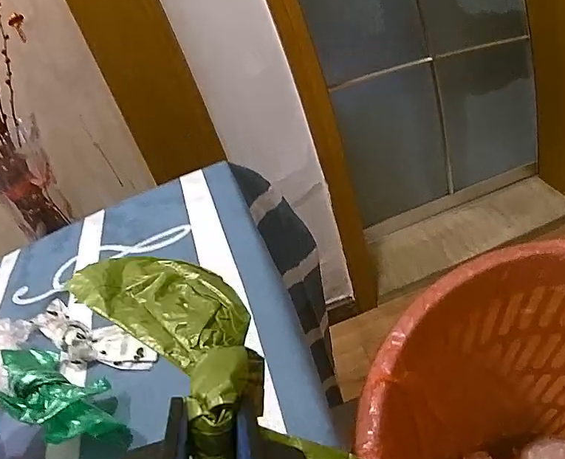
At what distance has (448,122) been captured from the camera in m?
1.444

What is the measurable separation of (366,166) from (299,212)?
44.8cm

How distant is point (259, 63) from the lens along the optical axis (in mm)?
906

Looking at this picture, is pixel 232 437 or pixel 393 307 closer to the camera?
pixel 232 437

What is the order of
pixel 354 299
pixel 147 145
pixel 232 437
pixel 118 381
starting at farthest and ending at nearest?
pixel 354 299
pixel 147 145
pixel 118 381
pixel 232 437

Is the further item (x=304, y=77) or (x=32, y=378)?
(x=304, y=77)

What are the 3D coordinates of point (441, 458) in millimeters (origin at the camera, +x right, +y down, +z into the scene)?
(145, 190, 340)

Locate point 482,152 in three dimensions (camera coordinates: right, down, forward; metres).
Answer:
(0.734, -0.299, 1.534)

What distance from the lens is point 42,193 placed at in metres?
0.608

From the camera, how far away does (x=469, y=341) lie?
1.032 ft

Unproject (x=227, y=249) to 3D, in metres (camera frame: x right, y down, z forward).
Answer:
(-0.047, 0.017, 0.384)

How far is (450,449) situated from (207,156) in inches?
30.10

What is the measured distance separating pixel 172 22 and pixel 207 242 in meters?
0.613

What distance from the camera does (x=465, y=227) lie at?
1505mm

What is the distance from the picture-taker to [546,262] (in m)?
0.291

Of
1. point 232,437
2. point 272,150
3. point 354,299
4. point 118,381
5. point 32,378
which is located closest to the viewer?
point 232,437

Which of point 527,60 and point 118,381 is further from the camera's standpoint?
point 527,60

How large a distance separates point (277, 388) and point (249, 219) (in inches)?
7.74

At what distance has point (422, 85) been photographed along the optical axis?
1353 mm

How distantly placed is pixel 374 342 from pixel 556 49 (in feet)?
3.767

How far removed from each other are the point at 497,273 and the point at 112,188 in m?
0.840

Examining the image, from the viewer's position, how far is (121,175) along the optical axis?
0.935m

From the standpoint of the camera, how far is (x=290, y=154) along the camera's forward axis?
102.3 centimetres
